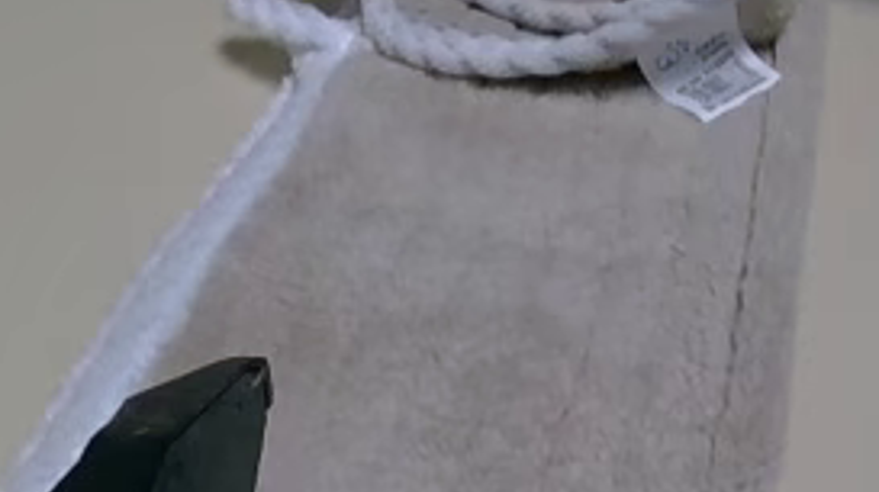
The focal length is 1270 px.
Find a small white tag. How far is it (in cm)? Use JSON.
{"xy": [709, 69], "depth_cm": 29.8}
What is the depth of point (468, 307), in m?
0.245
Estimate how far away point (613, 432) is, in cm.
21.8
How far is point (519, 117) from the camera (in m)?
0.289
